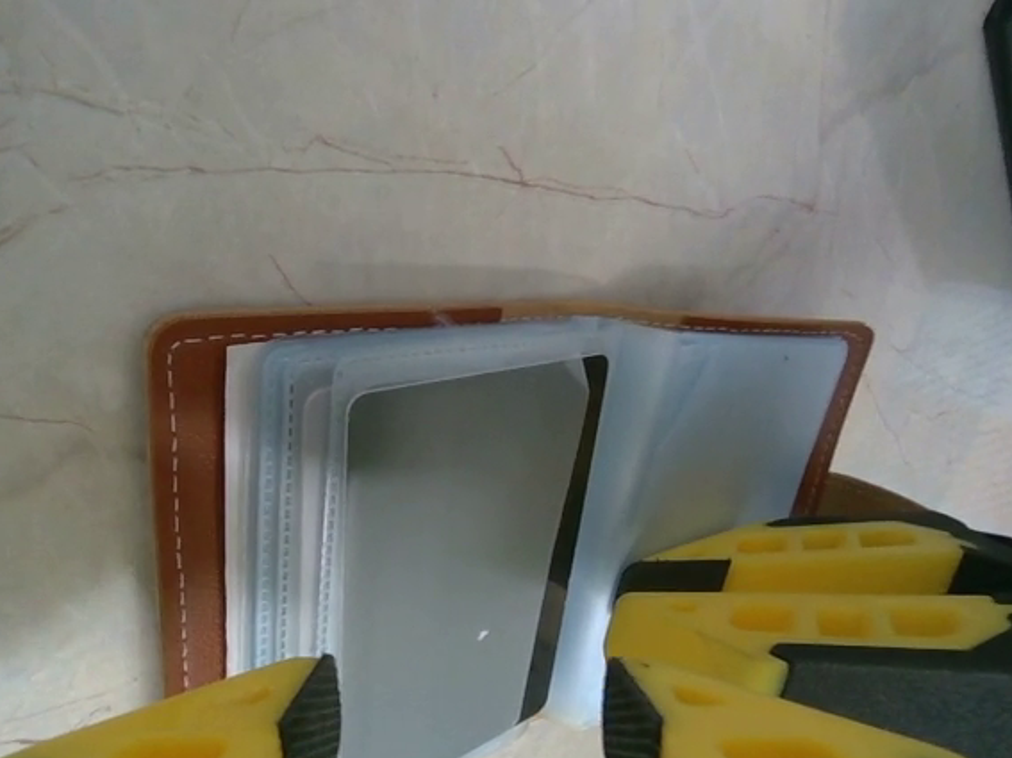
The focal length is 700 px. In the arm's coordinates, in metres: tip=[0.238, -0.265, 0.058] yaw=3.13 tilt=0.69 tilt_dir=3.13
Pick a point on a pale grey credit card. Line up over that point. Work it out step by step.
Pale grey credit card: pixel (441, 571)
Where the gripper would land: (359, 590)
Offset right in the image ~ 0.016 m
Offset up in the image ~ -0.004 m
Image right, in the arm's axes = (cos(yaw), sin(yaw)) = (cos(3.13), sin(3.13)) = (-1.000, 0.012)
Image up, in the arm's axes = (-sin(yaw), cos(yaw)) = (-0.012, -1.000)
Move = offset right * image right + offset up * image up = 0.016 * (-1.000, 0.012) + (-0.004) * (-0.012, -1.000) = (-0.016, 0.004) m
Target = tip + move = (0.238, -0.265) + (-0.016, 0.004) = (0.222, -0.261) m
Distance to move = sqrt((-0.016)**2 + 0.004**2) = 0.016 m
Lined up already (within 0.02 m)? 0.016 < 0.02, so yes
